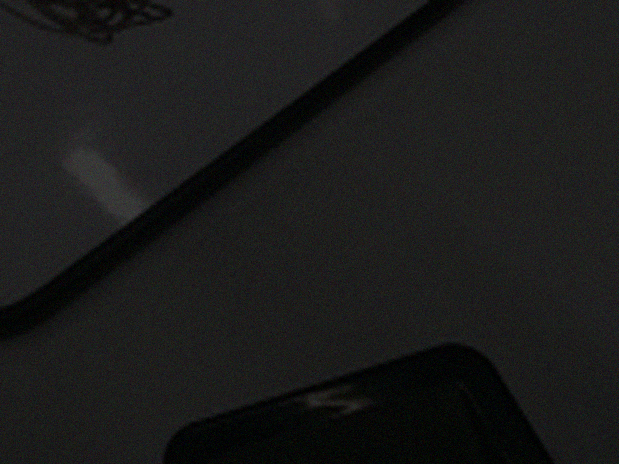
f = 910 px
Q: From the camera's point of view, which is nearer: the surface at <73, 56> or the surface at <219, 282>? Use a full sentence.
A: The nearer to the camera, of the surface at <73, 56> and the surface at <219, 282>, is the surface at <219, 282>.
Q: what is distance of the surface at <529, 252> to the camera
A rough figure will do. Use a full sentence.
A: The image puts the surface at <529, 252> at a depth of 0.18 m.
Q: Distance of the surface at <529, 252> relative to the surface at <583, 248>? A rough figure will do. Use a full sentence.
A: The direct distance between the surface at <583, 248> and the surface at <529, 252> works out to 0.01 m.
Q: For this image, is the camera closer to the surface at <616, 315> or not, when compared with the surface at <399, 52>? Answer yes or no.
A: Yes.
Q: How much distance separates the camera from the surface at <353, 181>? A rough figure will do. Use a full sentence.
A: The surface at <353, 181> lies at roughly 0.19 m from the camera.
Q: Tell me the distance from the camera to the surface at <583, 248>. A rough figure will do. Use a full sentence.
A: From the look of it, the surface at <583, 248> is 0.19 m from the camera.
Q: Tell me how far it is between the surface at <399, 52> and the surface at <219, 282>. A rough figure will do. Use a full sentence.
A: The direct distance between the surface at <399, 52> and the surface at <219, 282> works out to 0.07 m.
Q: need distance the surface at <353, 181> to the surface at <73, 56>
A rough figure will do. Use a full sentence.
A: Between the surface at <353, 181> and the surface at <73, 56>, the distance is 0.07 m.
